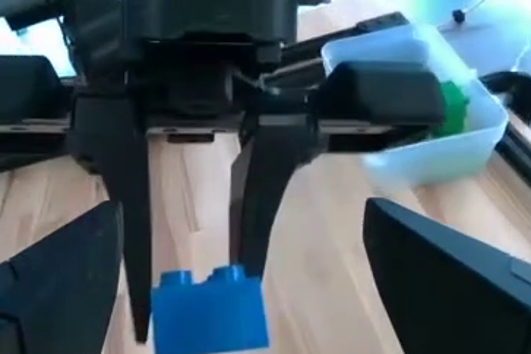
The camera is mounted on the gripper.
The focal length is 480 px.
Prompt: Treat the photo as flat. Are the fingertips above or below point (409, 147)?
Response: Below

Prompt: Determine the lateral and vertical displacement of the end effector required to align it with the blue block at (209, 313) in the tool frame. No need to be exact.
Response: Left 1 cm and down 4 cm

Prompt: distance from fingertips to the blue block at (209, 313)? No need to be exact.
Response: About 4 cm

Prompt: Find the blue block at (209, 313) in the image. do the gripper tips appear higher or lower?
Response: Higher

